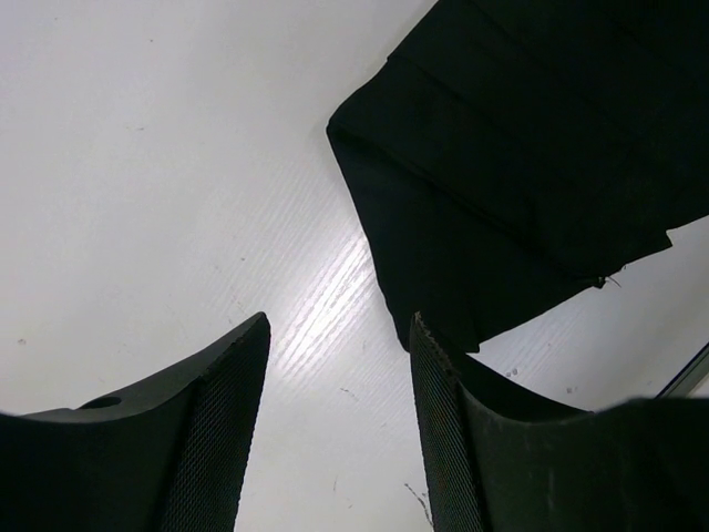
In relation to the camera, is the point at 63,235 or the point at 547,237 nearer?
the point at 547,237

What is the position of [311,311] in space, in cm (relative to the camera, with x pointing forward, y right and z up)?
(32.4, -3.2, -3.1)

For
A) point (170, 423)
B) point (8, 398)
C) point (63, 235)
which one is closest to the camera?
point (170, 423)

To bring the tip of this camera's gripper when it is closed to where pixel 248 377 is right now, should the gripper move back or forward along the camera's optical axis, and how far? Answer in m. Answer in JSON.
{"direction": "back", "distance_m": 0.031}

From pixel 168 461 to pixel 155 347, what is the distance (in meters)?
0.31

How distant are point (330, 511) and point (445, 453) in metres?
0.30

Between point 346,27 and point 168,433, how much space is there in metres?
0.30

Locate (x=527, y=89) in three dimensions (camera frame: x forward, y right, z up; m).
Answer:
(0.269, 0.108, 0.113)

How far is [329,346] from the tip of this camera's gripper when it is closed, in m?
0.18

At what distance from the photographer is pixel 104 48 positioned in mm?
326

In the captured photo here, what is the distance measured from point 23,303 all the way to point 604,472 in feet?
1.46

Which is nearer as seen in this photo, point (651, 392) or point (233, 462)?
point (233, 462)

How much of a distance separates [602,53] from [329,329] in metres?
0.25

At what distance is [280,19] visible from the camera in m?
0.30

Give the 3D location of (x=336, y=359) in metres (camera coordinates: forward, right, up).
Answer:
(0.326, -0.014, -0.067)

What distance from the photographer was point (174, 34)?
31.6 centimetres

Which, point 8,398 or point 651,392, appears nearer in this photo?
point 651,392

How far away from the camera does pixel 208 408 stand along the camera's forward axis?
0.09 metres

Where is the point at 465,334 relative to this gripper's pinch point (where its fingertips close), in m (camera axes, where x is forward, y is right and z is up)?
(0.127, 0.077, -0.024)

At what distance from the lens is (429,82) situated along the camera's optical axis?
27.7cm

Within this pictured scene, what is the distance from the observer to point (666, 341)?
0.29 metres

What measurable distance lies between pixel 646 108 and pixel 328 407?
29.0 centimetres

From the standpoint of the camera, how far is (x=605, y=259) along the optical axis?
0.890ft

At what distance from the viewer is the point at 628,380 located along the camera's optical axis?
293 mm

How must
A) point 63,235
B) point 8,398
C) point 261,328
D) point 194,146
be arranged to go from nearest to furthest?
1. point 261,328
2. point 194,146
3. point 63,235
4. point 8,398

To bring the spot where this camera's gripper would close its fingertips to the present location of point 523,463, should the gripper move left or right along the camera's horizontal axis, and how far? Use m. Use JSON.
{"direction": "right", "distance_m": 0.026}

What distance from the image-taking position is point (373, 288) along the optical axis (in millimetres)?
314
